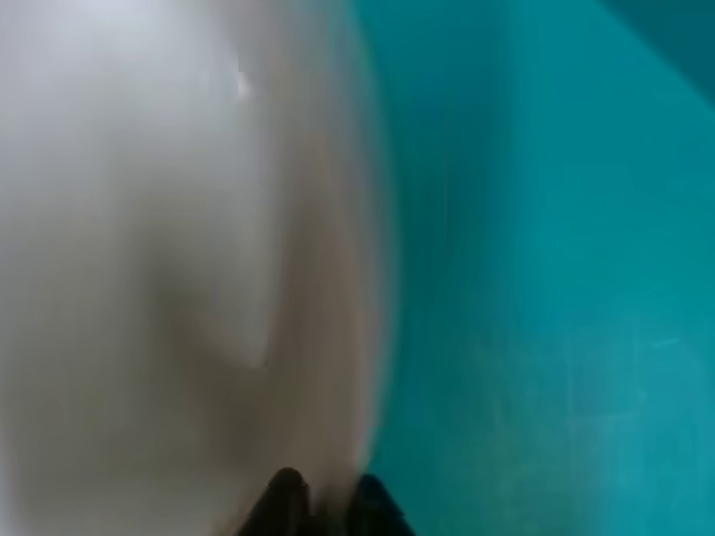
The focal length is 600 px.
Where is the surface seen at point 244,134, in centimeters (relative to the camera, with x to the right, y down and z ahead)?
(-1.7, -2.0, 9.2)

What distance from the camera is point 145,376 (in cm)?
9.7

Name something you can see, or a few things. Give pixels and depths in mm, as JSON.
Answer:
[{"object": "white plate", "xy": [13, 270], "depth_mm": 93}, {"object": "teal tray", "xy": [623, 324], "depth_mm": 109}]

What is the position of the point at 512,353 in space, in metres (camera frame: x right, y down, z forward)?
(0.028, 0.015, 0.109)

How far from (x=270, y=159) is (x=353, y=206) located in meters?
0.01

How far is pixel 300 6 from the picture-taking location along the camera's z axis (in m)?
0.09

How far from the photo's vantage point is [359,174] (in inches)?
3.80

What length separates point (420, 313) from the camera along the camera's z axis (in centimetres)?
10.5

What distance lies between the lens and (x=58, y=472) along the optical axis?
3.89 inches

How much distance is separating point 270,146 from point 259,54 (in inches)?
0.53

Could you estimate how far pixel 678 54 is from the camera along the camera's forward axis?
0.324 feet

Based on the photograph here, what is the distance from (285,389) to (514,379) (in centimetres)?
4.2

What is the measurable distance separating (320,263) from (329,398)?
2.4 cm

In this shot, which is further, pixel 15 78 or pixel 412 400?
pixel 412 400

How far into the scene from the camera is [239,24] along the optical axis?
3.50 inches

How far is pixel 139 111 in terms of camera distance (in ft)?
0.29

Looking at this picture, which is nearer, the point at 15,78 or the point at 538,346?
the point at 15,78
